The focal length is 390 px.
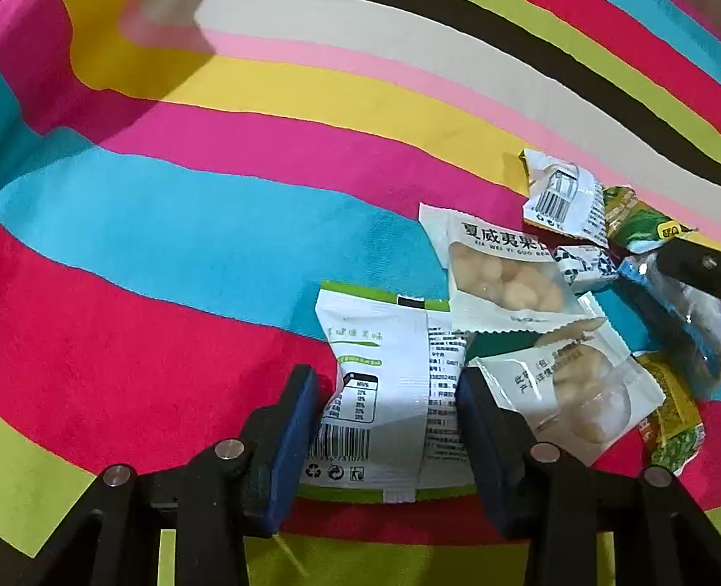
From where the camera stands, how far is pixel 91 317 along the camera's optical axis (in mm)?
124

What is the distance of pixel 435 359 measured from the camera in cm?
11.9

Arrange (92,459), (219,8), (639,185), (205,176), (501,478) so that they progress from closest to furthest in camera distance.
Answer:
(501,478), (92,459), (205,176), (219,8), (639,185)

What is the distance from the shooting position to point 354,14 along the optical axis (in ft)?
0.735

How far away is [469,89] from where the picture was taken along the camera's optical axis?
22.9cm

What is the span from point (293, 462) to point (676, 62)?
50.5 cm

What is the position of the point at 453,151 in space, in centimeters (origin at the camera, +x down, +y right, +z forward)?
(-7.8, 5.1, 20.3)

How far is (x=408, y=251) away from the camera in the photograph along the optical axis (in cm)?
16.5

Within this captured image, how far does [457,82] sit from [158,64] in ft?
0.626

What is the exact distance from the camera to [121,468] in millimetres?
70

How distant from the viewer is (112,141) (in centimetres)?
16.1

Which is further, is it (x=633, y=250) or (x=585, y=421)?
(x=633, y=250)

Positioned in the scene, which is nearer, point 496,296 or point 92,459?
point 92,459

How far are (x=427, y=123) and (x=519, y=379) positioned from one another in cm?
14.9

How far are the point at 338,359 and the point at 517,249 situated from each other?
0.093 m

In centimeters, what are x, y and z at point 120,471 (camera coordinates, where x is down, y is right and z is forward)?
(4.0, -5.3, 6.9)

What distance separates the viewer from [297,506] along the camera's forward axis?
0.111 meters

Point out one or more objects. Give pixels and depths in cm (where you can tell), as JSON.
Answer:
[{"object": "barcode packet", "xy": [559, 197], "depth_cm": 18.5}, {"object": "striped cloth", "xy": [137, 216], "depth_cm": 14.6}, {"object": "window", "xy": [501, 274]}]
